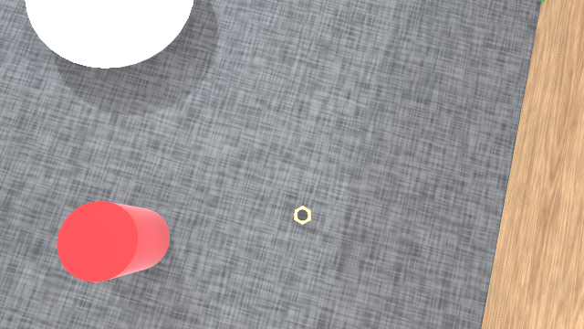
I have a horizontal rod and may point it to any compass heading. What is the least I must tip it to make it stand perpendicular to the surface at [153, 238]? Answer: 0°
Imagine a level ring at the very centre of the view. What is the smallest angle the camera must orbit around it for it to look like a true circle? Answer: 10°
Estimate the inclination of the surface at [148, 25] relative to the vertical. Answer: 90°
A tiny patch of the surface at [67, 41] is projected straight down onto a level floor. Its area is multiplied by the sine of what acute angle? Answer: 45°
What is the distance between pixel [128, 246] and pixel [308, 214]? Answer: 5.3 inches
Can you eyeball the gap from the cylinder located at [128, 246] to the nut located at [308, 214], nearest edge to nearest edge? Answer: 3.9 inches
